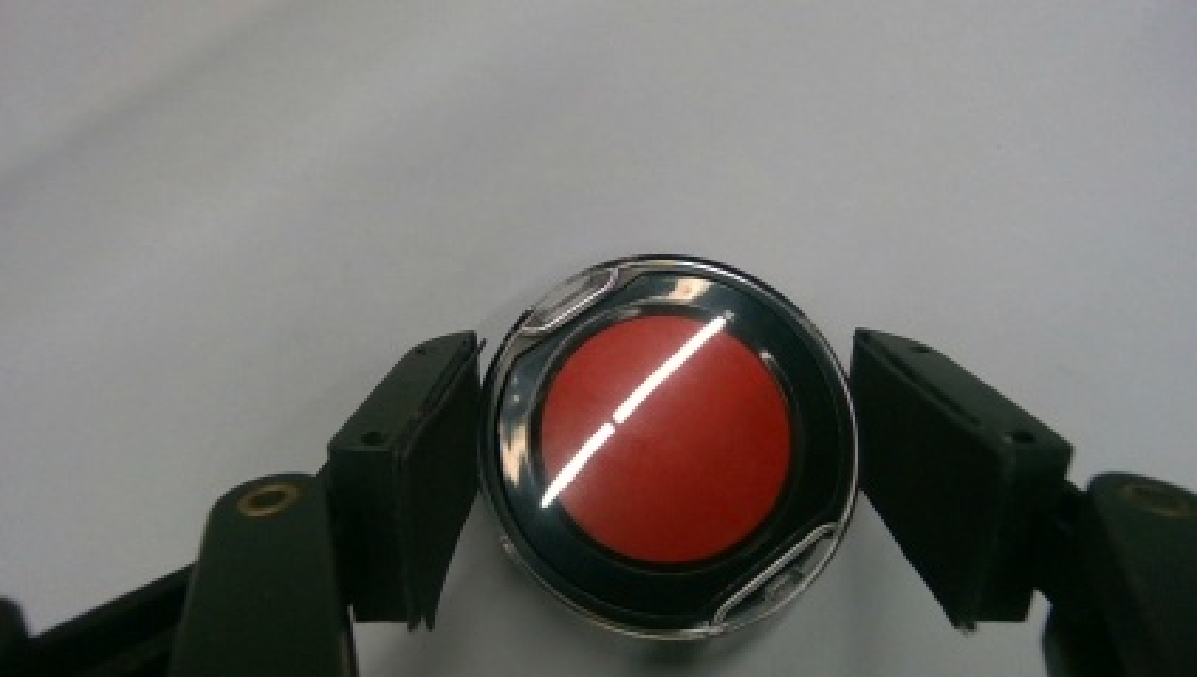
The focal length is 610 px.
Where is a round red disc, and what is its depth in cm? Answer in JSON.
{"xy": [667, 435], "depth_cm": 8.0}
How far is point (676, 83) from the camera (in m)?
0.136
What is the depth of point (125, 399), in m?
0.110
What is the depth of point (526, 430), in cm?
8.1
